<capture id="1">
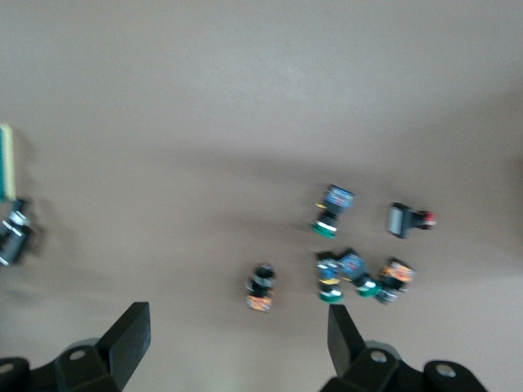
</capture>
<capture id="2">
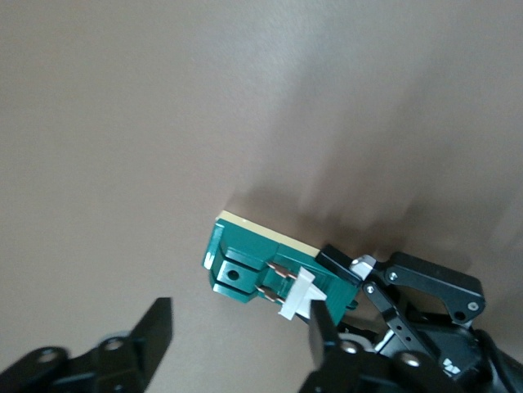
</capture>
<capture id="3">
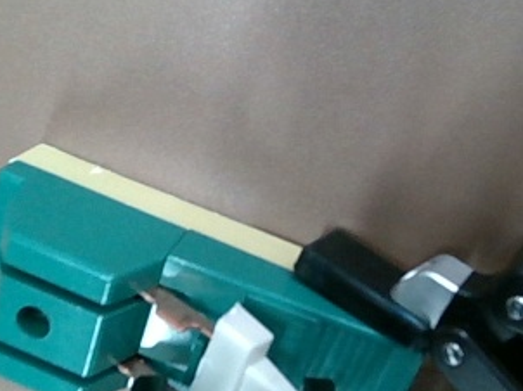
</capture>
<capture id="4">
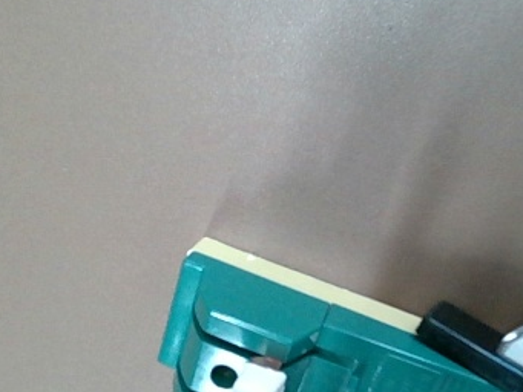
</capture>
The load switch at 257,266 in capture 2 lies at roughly 22.4cm from the camera.
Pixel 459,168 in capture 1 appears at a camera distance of 48.5cm.
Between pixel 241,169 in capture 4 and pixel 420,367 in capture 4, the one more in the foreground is pixel 420,367 in capture 4.
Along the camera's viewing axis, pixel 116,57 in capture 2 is 23.9cm out.
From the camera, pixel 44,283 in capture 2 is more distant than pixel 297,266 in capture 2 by 9.2cm.
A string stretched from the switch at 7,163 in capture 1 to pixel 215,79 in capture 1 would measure 36.1cm.
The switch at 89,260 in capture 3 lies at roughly 15.7cm from the camera.
